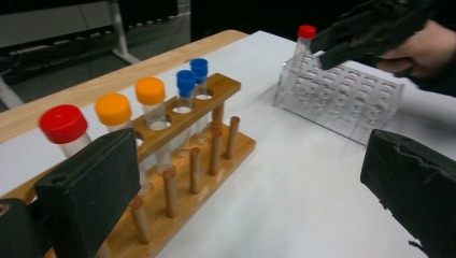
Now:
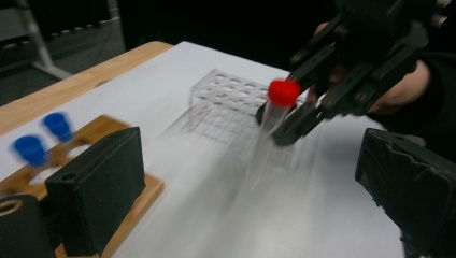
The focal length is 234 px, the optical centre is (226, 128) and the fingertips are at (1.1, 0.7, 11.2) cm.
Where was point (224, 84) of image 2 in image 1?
[313, 64]
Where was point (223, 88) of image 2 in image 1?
[312, 67]
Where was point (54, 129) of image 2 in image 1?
[198, 70]
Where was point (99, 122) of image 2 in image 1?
[215, 77]
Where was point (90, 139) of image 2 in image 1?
[211, 89]
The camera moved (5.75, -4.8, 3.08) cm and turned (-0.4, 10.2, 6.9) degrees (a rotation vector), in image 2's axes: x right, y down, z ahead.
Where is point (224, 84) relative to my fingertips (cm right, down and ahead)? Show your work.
In image 1: (313, 64)
Lens distortion: small
Without the rotation = (313, 64) rotated by (0.4, -10.2, -6.9) degrees = (260, 58)
Disparity in x = 260 - 224 = 36 px
Pixels from centre = 260 - 226 = 34 px
Depth = (focal length × move right - pixels from centre × move ahead) / disparity = (234 × 5.75 - 34 × 3.08) / 36 = (1345.5 - 104.72) / 36 = 1240.78 / 36 = 34.5 cm
Right of the camera ≈ -0.4 cm
Down from the camera ≈ -6.6 cm
From the fingertips = (right, down, depth) - fingertips = (-0.4, -6.6, 34.5) - (1.1, 0.7, 11.2) = (-1.5, -7.3, 23.3) cm
Would closing now pinch that exact spot? no
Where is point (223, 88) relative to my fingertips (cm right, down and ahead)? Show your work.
In image 1: (312, 67)
Lens distortion: small
Without the rotation = (312, 67) rotated by (0.4, -10.2, -6.9) degrees = (260, 61)
Disparity in x = 260 - 223 = 37 px
Pixels from centre = 260 - 226 = 34 px
Depth = (focal length × move right - pixels from centre × move ahead) / disparity = (234 × 5.75 - 34 × 3.08) / 37 = (1345.5 - 104.72) / 37 = 1240.78 / 37 = 33.5 cm
Right of the camera = (x - centre x) × depth / focal length = (223 - 226) × 33.5 / 234 = -0.4 cm
Down from the camera = (y - centre y) × depth / focal length = (88 - 128) × 33.5 / 234 = -5.7 cm
From the fingertips = (right, down, depth) - fingertips = (-0.4, -5.7, 33.5) - (1.1, 0.7, 11.2) = (-1.5, -6.4, 22.3) cm
Would closing now pinch that exact spot? no
